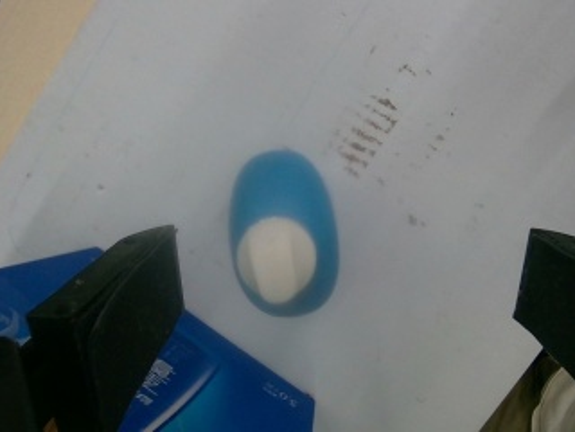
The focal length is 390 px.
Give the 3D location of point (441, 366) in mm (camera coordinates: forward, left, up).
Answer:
(344, -139, -136)

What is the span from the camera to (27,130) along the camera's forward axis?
368mm

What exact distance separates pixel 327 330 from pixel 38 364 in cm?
31.0

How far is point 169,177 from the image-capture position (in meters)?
0.358

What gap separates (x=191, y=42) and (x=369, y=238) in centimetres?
23.4

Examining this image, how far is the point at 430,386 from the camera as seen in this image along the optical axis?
0.346 m

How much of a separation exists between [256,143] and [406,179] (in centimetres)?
13.7

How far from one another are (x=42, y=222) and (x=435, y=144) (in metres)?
0.365

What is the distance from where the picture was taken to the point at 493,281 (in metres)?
0.335

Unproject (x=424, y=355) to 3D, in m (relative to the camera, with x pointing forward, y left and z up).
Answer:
(0.345, -0.124, -0.126)

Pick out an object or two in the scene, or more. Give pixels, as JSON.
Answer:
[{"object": "bottle", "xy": [284, 193]}]

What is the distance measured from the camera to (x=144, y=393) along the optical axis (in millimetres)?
240

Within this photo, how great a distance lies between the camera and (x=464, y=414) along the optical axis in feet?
1.132

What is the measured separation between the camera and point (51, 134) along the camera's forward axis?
1.202ft

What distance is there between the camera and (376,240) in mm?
343

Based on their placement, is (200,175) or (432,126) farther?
(200,175)

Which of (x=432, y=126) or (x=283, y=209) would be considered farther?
(x=432, y=126)
